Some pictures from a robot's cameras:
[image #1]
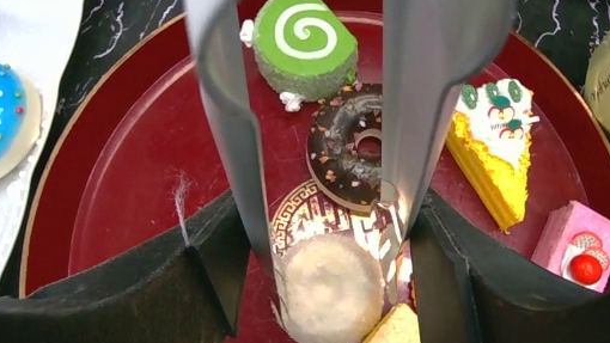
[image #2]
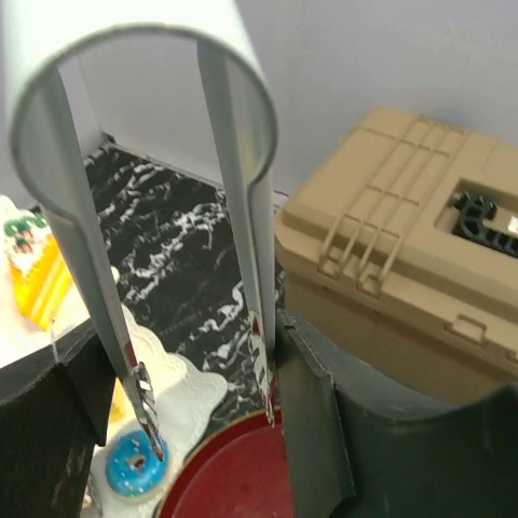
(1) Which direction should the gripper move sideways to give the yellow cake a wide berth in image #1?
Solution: Left.
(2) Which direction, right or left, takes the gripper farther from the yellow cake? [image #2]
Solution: Right.
